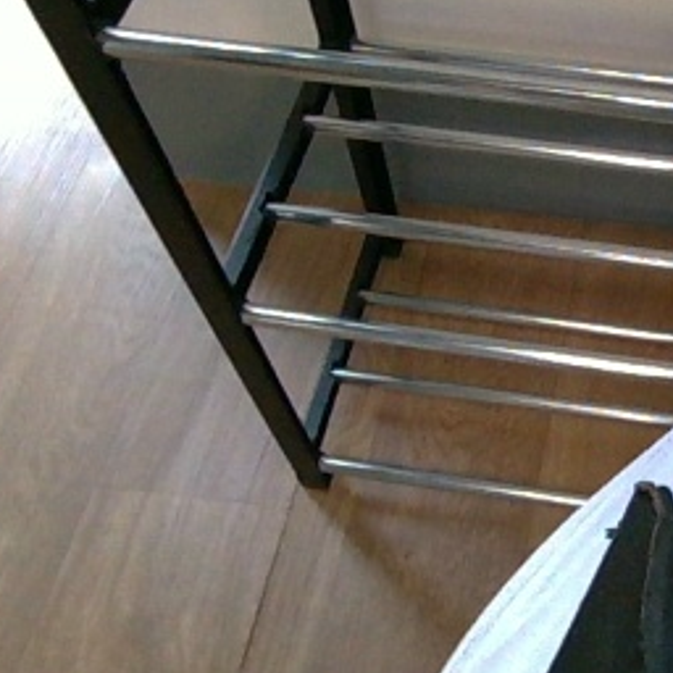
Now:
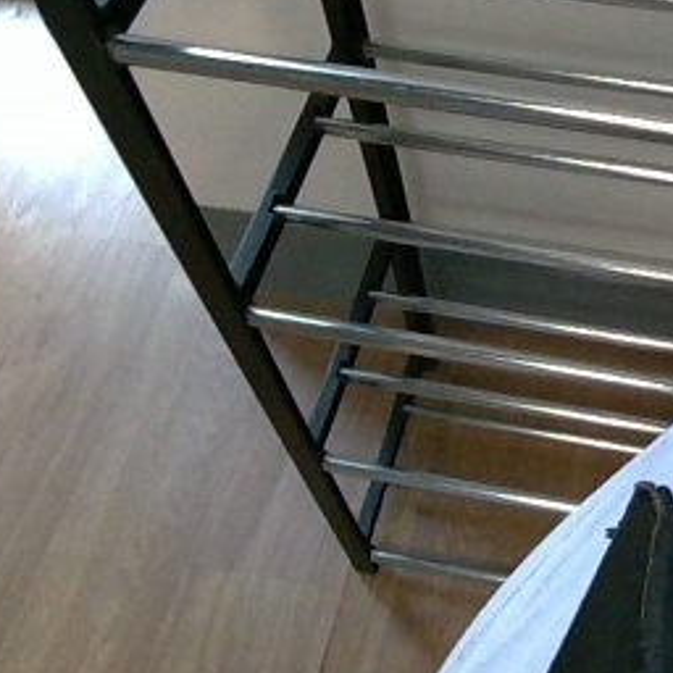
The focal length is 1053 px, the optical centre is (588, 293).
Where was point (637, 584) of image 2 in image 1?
on the gripper
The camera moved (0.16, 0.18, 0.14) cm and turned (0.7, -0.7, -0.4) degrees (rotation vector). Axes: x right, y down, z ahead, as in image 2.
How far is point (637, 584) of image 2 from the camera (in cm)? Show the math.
Same point in image 1: it moves with the camera, so can't triangulate
Estimated depth ≈ 8.1 cm
